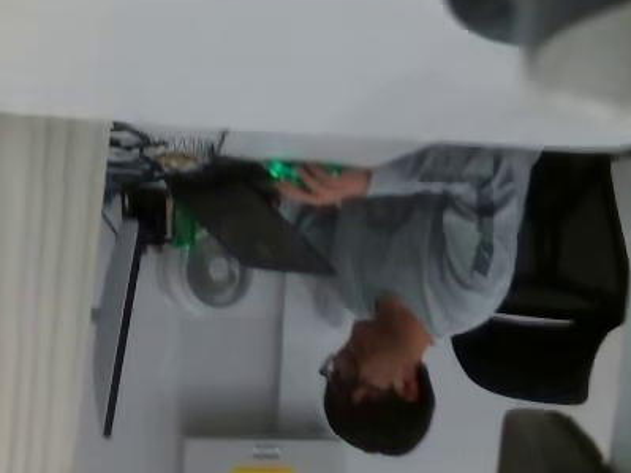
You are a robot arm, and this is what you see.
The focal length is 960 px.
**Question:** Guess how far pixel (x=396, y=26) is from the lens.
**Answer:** 0.44 m from the camera.

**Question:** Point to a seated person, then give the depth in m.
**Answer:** (x=416, y=257), 1.77 m

